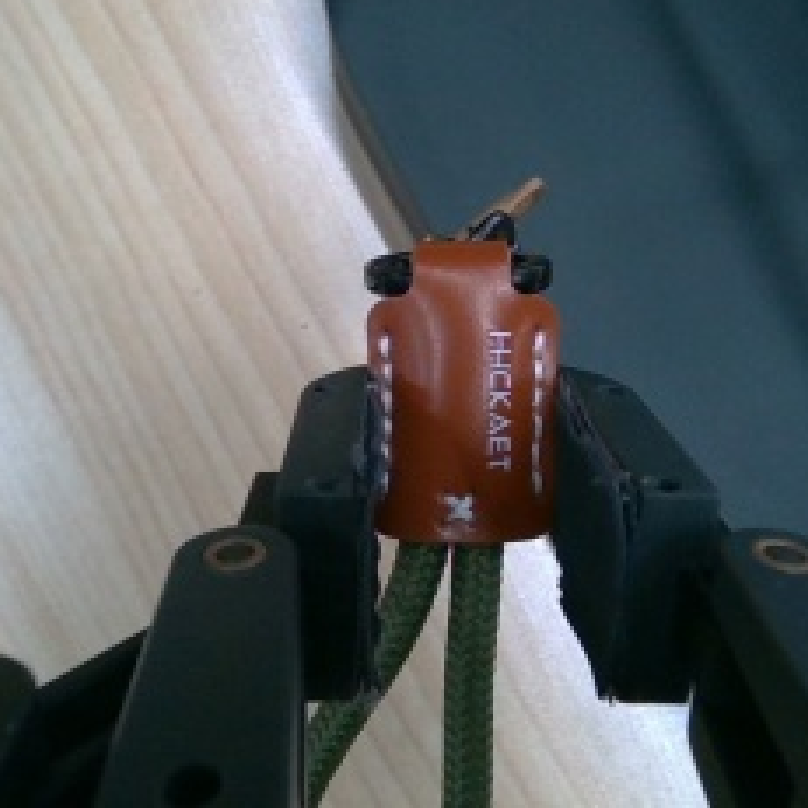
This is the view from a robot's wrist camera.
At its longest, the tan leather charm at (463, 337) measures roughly 3.6 cm.
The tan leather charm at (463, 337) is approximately 2.1 cm in width.
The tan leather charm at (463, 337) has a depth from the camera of 8.9 cm.
